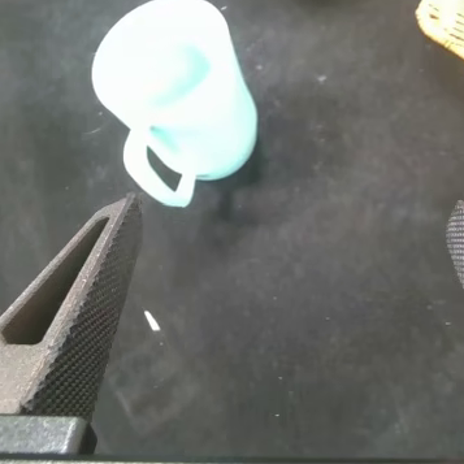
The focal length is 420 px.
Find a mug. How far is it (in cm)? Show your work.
Position in the image: (165, 48)
Opposite edges: (122, 122), (241, 74)
Size in the image = √((241 − 122)² + (122 − 74)²) = 128 px
Real size ≈ 7.3 cm
Depth = focal length × real size / size in the image = 420 × 7.3 / 128 = 24.0 cm
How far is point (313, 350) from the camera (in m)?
0.248
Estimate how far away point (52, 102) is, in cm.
36.3
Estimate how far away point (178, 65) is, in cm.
25.0
